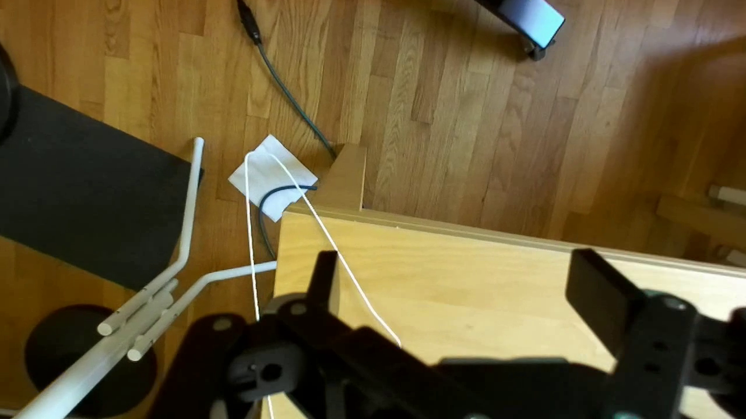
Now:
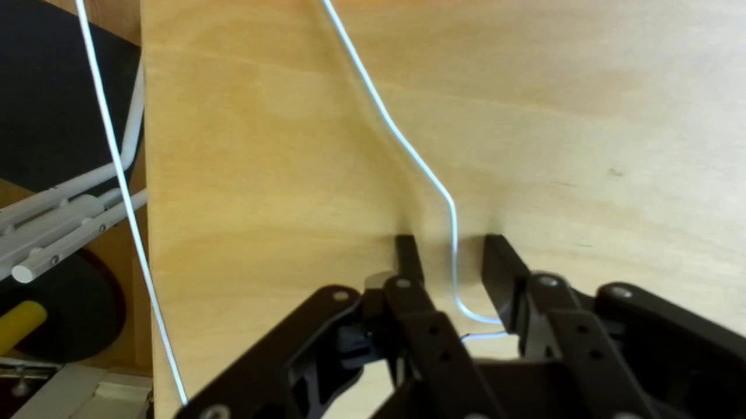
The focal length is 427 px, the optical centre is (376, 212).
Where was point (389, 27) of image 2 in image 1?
[372, 276]
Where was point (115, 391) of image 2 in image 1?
out of view
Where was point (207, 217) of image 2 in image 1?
hidden
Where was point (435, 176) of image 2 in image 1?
[392, 330]
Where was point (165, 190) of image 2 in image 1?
hidden
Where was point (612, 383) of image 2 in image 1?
on the gripper
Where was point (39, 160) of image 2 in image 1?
[98, 247]
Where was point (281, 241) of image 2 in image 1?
hidden
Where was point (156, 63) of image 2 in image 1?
[279, 289]
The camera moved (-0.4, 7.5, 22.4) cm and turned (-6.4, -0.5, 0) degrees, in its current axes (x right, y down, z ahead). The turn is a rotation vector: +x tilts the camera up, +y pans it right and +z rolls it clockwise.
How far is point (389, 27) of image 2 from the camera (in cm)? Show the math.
Match in image 1: (372, 276)
Lens distortion: small
Without the rotation = (372, 276) rotated by (6.4, 0.5, 0) degrees = (376, 228)
Disparity in y = 228 - 27 = 201 px
Pixels from centre = 228 - 212 = 16 px
Depth = (focal length * move down - pixels from centre * move ahead) / disparity = (427 * 7.5 - 16 * 22.4) / 201 = (3202.5 - 358.4) / 201 = 2844.1 / 201 = 14.1 cm
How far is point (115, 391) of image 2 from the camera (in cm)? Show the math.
Match in image 1: out of view, so can't triangulate
Depth by eye ~ 110.0 cm
